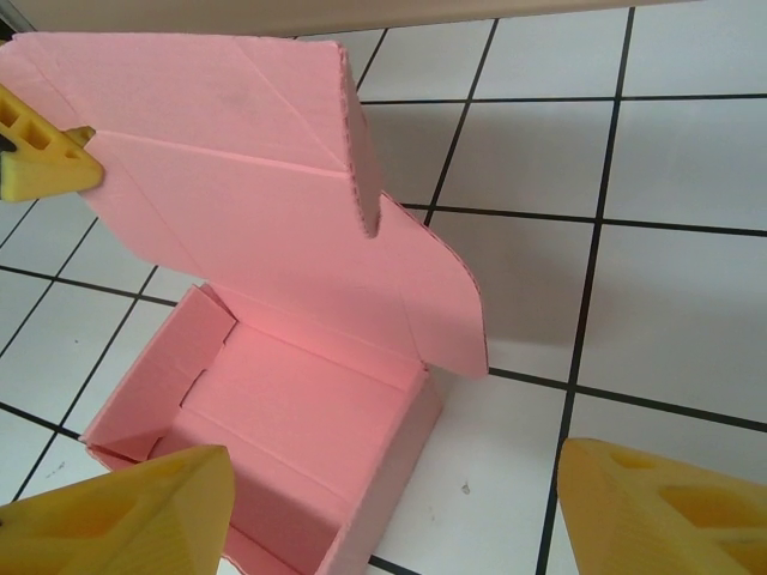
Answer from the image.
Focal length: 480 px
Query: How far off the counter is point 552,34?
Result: Approximately 0.0 centimetres.
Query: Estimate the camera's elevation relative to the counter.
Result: Approximately 23.4 centimetres.
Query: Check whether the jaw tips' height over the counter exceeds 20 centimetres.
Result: No.
